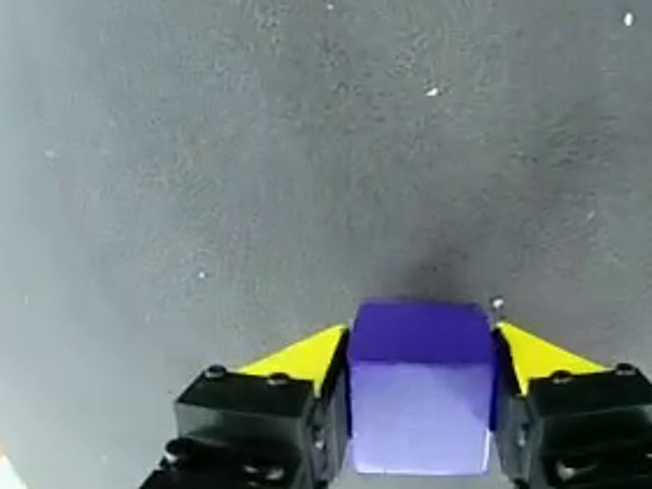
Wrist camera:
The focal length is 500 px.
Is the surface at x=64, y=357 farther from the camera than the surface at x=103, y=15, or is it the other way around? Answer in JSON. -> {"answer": "surface at x=64, y=357"}
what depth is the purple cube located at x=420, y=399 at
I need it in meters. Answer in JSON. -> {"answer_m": 0.092}
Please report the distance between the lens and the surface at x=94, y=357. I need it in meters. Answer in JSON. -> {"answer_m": 0.169}
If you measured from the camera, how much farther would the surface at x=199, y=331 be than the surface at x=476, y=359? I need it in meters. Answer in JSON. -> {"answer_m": 0.057}
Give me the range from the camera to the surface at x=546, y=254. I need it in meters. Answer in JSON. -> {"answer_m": 0.108}
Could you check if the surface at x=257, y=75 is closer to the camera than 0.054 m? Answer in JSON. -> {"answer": false}
